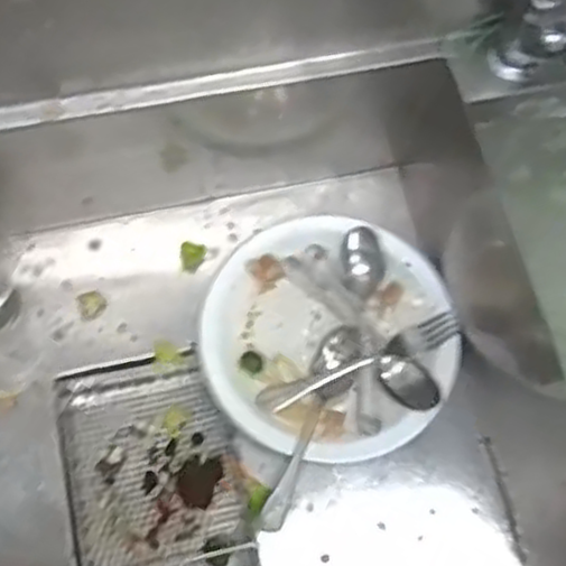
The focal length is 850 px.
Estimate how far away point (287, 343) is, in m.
0.77
